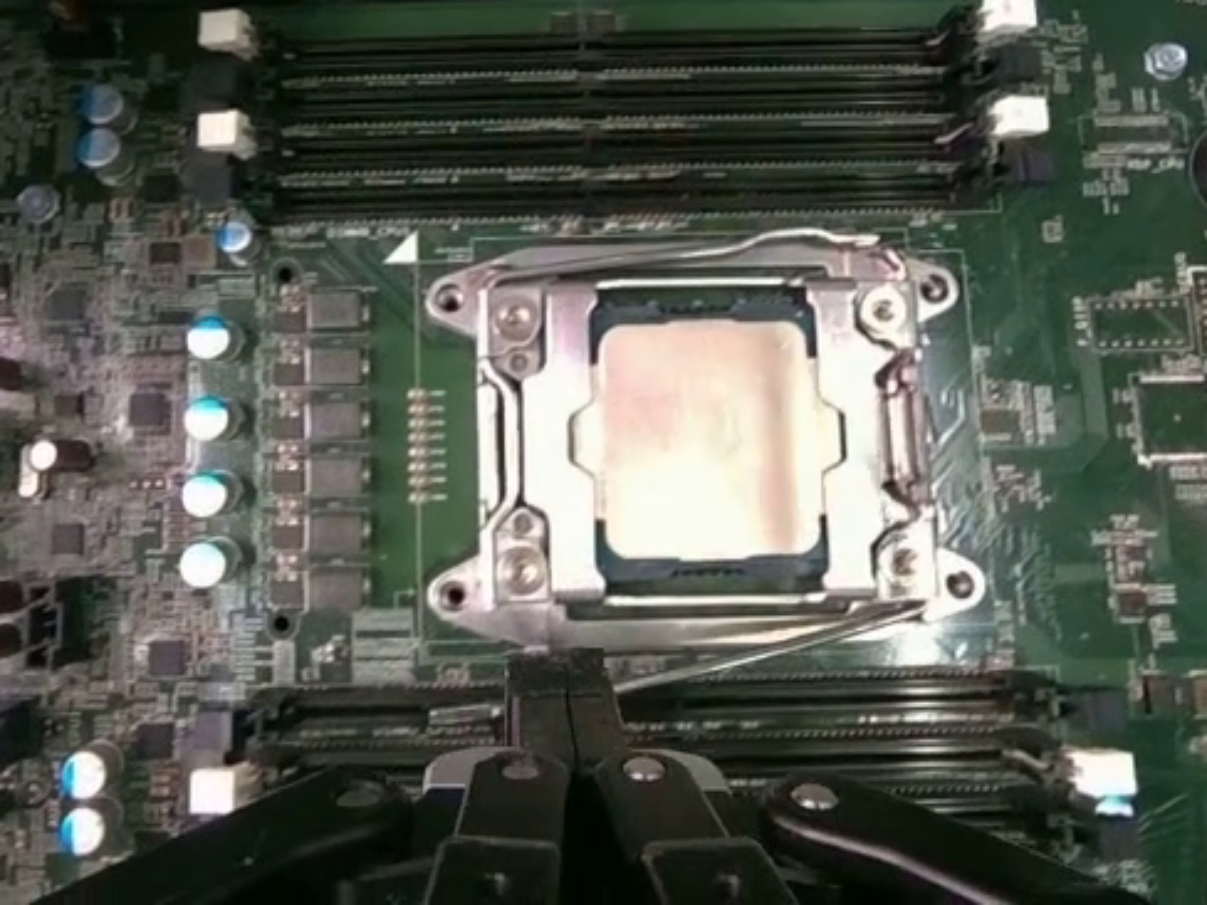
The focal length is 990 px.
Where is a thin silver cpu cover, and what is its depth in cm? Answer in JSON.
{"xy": [540, 436], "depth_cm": 18.1}
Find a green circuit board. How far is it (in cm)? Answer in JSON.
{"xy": [1176, 436], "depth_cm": 18.6}
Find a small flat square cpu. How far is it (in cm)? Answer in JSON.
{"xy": [703, 441], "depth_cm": 17.8}
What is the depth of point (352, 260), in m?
0.192
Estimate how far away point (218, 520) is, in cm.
18.4
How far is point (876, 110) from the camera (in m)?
0.194
